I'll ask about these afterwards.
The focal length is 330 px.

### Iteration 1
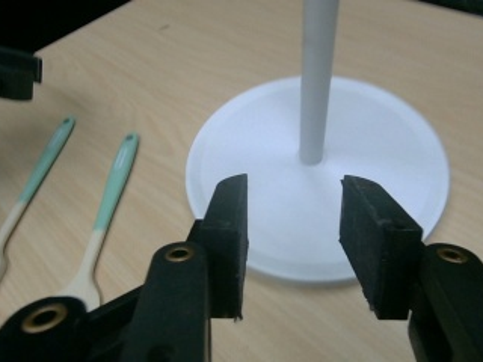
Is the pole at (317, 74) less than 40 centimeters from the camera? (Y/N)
Y
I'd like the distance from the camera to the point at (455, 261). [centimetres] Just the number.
6.4
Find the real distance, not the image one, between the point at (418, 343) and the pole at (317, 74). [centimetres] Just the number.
16.1
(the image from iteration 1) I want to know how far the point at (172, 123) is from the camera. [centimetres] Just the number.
33.3

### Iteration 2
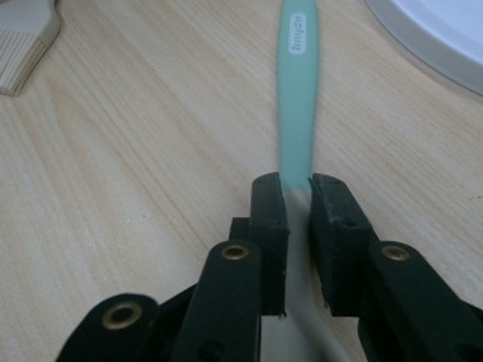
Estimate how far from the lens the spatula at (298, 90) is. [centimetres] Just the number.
13.1

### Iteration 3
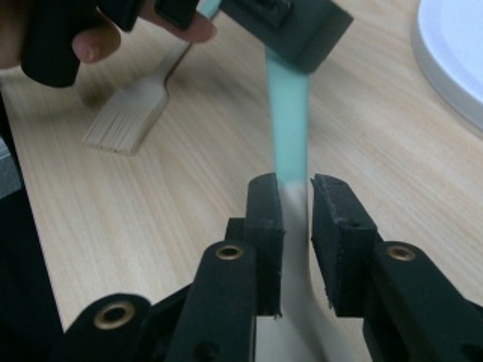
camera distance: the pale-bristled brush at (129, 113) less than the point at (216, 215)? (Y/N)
N
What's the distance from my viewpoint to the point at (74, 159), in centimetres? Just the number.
18.2
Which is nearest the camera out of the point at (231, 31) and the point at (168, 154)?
point at (168, 154)

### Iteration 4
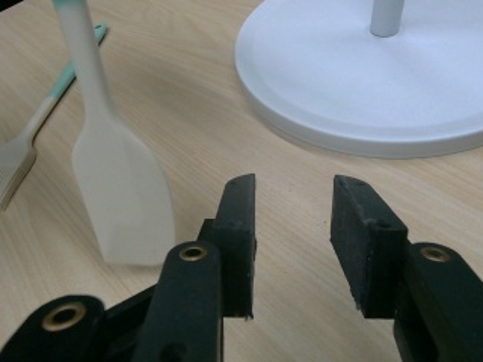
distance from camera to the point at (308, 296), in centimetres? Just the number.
13.8
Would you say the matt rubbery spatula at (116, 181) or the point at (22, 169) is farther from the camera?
point at (22, 169)
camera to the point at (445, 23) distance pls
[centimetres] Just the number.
20.7

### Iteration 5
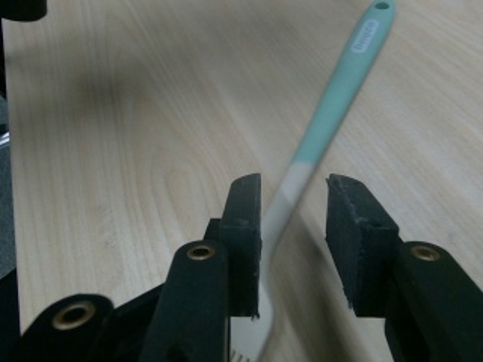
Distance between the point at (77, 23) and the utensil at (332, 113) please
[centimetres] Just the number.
17.8
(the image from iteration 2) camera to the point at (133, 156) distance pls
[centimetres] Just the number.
13.0
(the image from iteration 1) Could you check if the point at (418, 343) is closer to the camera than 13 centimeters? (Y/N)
Y
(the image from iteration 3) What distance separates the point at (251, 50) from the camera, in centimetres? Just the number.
21.2
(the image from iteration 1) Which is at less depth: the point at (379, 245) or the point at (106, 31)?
point at (379, 245)
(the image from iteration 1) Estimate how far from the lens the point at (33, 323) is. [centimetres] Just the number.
5.9
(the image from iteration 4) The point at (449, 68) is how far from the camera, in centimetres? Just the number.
18.3
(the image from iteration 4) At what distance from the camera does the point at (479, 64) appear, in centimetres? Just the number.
17.9
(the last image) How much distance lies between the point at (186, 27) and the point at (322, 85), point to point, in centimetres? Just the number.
9.1
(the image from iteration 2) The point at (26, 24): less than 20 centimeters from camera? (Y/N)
Y
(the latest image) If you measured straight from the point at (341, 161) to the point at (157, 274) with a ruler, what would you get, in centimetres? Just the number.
8.3
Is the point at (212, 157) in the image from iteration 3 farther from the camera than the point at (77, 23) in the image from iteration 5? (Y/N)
N
